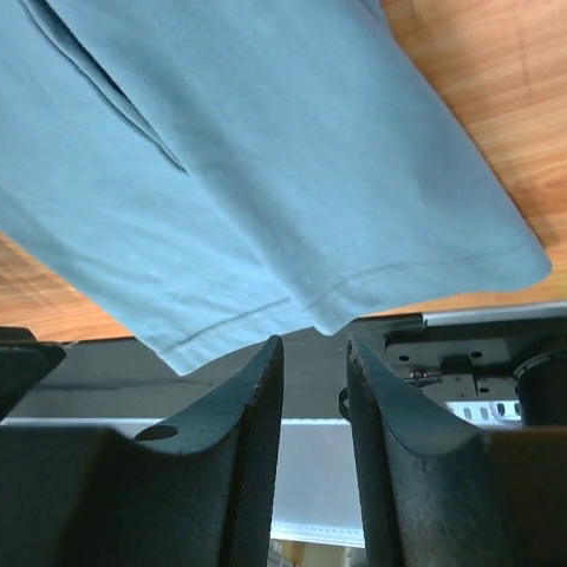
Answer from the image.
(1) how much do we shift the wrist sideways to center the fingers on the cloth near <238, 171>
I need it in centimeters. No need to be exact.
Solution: 3 centimeters left to line up with the cloth near <238, 171>.
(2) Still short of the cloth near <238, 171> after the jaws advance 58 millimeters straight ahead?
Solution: yep
